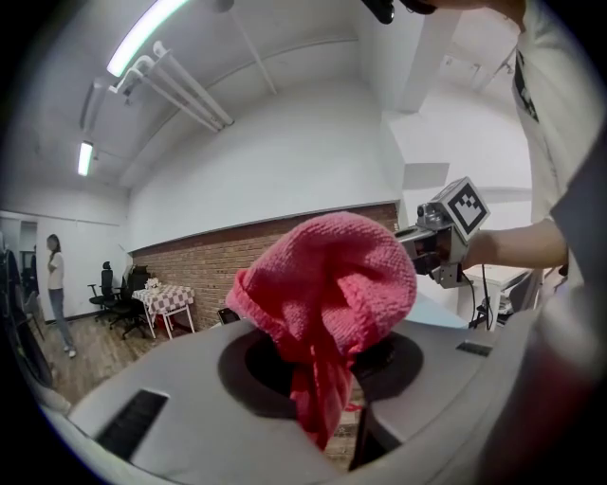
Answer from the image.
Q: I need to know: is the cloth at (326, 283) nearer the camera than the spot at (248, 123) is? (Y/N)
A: Y
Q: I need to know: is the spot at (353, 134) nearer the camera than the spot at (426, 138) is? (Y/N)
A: N
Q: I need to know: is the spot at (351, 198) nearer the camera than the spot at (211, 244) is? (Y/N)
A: Y
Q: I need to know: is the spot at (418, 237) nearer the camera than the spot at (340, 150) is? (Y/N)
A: Y
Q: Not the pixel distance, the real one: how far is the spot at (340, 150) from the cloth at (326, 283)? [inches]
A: About 52.7 in
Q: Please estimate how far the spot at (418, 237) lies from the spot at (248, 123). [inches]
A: About 78.1 in
